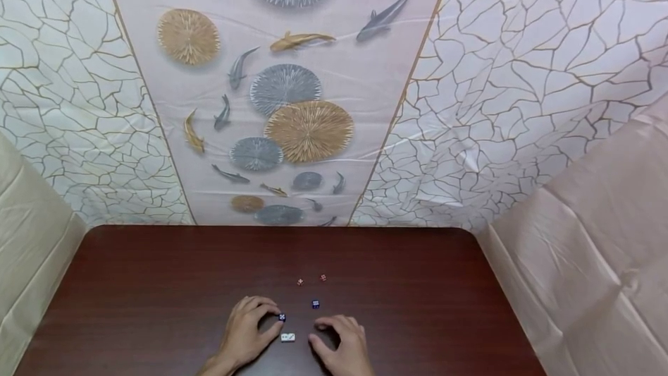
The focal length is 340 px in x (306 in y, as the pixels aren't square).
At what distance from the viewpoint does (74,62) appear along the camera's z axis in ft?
1.44

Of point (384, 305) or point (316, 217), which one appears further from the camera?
point (316, 217)

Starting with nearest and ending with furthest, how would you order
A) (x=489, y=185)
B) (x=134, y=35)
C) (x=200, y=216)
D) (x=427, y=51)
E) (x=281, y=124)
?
(x=134, y=35), (x=427, y=51), (x=281, y=124), (x=489, y=185), (x=200, y=216)

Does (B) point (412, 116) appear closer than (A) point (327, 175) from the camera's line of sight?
Yes

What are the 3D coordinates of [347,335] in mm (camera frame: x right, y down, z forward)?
(23, 294, 631)

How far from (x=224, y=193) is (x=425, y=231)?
53.6cm

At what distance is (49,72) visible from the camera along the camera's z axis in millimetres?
454

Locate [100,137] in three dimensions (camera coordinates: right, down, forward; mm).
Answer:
(-417, -101, 559)

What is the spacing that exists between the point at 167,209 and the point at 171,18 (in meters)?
0.51

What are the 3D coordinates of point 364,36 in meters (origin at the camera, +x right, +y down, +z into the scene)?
(0.040, -0.220, 0.450)

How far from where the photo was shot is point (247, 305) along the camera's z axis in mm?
685

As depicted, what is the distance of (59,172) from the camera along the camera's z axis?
0.62m

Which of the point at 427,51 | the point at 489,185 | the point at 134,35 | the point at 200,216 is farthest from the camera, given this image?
the point at 200,216

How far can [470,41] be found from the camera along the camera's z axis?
0.48m

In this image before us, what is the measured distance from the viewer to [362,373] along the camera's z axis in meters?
0.60

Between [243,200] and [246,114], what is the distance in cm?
27.8

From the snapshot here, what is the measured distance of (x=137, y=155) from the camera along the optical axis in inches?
23.73

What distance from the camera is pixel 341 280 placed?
2.622 ft

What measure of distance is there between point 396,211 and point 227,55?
1.743ft

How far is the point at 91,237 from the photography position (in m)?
0.82

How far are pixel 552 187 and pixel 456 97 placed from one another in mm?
286

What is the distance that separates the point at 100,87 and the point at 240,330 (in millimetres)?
520

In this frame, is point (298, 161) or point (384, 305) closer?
point (298, 161)
